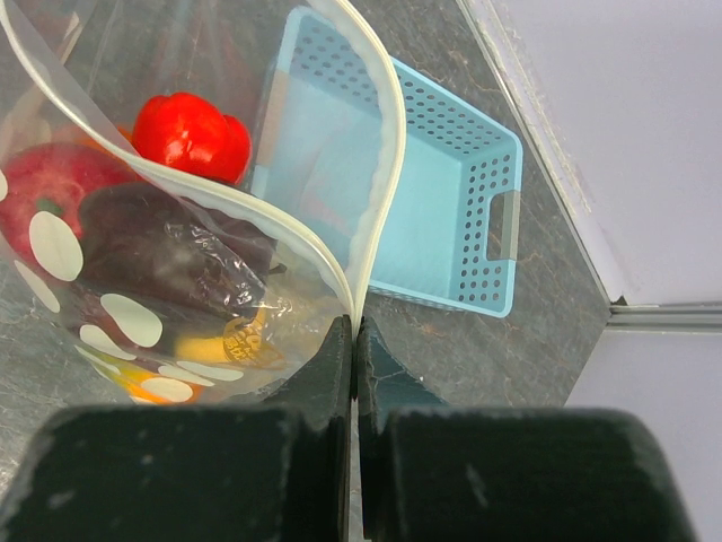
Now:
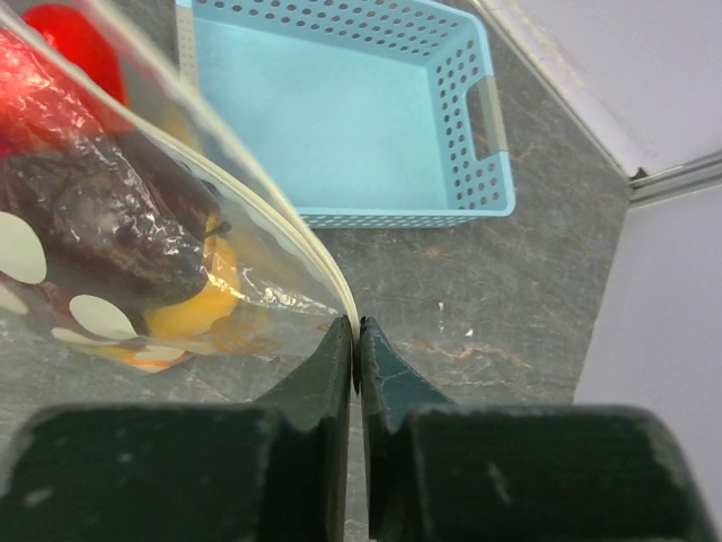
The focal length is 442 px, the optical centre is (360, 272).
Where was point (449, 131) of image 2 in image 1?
[468, 225]
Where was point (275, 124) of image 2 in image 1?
[321, 180]
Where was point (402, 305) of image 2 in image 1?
hidden
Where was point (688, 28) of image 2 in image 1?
[688, 195]
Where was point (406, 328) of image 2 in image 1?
hidden
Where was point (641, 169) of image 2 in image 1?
[622, 297]
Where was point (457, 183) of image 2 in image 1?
[463, 273]
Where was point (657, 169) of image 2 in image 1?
[636, 302]
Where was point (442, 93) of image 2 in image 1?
[471, 190]
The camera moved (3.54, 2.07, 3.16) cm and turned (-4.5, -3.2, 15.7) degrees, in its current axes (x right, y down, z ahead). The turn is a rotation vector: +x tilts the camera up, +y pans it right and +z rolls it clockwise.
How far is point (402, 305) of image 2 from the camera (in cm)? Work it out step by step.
In image 1: hidden, so can't triangulate
Depth ≈ 44.2 cm
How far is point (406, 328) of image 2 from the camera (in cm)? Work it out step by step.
In image 1: hidden, so can't triangulate
Depth ≈ 44.1 cm
